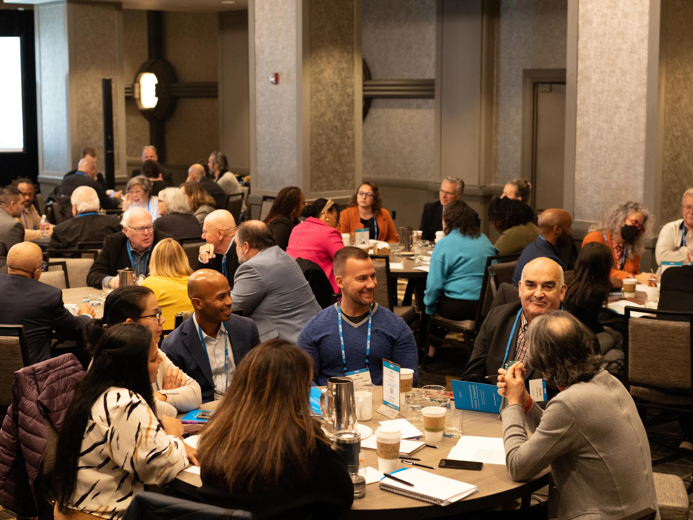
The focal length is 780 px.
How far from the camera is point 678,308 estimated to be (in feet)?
14.1

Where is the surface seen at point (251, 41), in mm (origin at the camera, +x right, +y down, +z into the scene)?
(-1133, -2587, 9200)

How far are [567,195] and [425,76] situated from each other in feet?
15.8

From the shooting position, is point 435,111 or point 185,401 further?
point 435,111

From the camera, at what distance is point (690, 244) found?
14.9 feet

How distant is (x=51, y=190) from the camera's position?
11.7 meters

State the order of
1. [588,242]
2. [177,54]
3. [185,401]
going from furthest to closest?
1. [177,54]
2. [588,242]
3. [185,401]

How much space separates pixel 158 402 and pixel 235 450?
0.95 m

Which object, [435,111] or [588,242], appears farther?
[435,111]

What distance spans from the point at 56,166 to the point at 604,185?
27.7ft

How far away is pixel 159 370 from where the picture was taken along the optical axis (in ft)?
10.1

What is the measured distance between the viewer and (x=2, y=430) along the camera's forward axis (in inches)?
116

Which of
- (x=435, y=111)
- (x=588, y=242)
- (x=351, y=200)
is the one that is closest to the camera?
(x=588, y=242)

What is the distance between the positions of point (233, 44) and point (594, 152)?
911cm

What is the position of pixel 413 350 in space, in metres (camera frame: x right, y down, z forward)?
(0.29, 0.40, 3.39)

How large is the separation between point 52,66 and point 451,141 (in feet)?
19.9

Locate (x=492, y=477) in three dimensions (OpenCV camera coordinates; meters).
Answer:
(0.45, 0.68, 2.41)

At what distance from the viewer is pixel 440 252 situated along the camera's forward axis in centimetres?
560

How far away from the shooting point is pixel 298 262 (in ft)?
17.2

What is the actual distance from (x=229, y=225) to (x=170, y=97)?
1056 centimetres

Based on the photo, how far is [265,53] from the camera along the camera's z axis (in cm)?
905

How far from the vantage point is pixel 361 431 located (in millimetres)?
2753

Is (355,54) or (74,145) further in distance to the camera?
(74,145)
